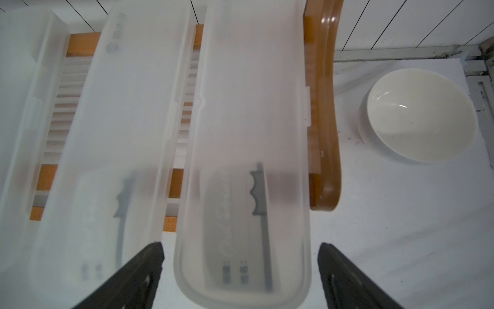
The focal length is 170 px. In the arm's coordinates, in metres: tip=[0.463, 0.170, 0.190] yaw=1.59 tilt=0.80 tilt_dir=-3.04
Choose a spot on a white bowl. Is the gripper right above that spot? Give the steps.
White bowl: at (417, 115)
Going straight down, the gripper lands at: (242, 253)
Error right in the image ≈ 0.241 m
Error up in the image ≈ 0.148 m
Image right, in the arm's axes = (cos(yaw), sin(yaw)) = (cos(1.59), sin(1.59)) = (-0.019, 1.000)
Image up, in the arm's axes = (-sin(yaw), cos(yaw)) = (-1.000, -0.019)
Move = error right × image right + error up × image up = 0.241 × (-0.019, 1.000) + 0.148 × (-1.000, -0.019) = (-0.153, 0.238) m
New position = tip + move = (0.463, 0.170) + (-0.153, 0.238) = (0.310, 0.408) m
Distance to move = √((-0.153)² + 0.238²) = 0.283 m
Lined up (within 0.02 m)? 0.283 ≥ 0.02, so no
